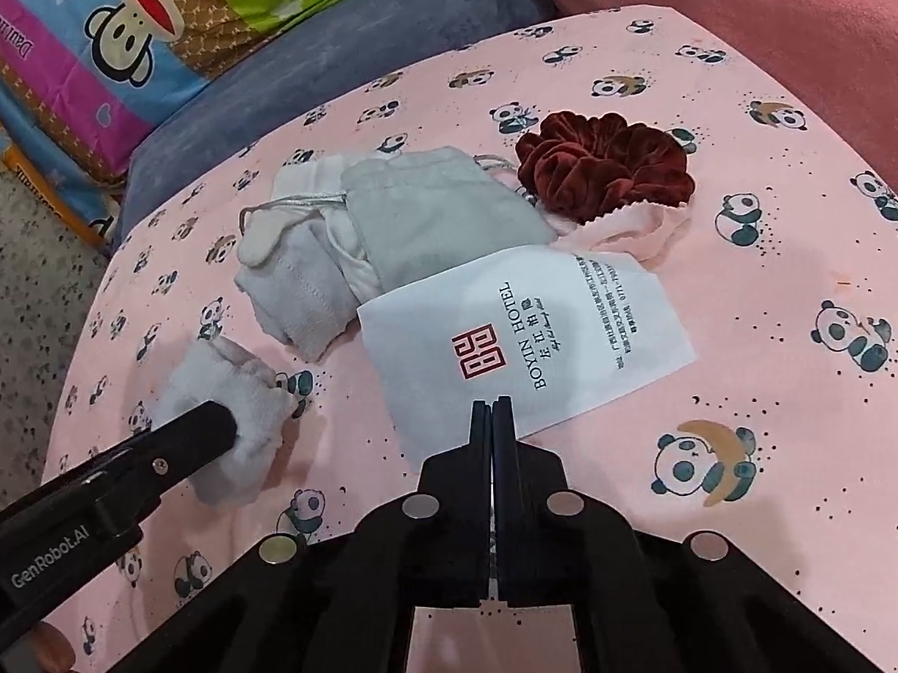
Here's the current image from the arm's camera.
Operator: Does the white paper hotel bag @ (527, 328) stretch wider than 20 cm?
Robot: no
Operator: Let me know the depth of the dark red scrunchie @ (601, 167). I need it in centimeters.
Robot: about 17.2 cm
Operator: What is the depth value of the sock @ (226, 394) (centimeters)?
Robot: about 13.9 cm
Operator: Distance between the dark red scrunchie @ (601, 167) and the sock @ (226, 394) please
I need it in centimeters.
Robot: about 16.5 cm
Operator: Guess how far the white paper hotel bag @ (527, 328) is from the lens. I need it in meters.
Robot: about 0.151 m
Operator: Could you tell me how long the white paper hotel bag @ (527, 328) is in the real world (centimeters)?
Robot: about 10.7 cm
